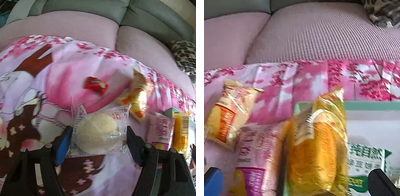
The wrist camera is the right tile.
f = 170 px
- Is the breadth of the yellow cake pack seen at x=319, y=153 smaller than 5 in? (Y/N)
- Y
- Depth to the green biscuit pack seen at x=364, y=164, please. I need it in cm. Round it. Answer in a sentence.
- The green biscuit pack seen at x=364, y=164 lies at roughly 15 cm from the camera.
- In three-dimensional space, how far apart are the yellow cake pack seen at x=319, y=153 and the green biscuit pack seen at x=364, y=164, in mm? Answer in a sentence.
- A straight line from the yellow cake pack seen at x=319, y=153 to the green biscuit pack seen at x=364, y=164 would be 50 mm long.
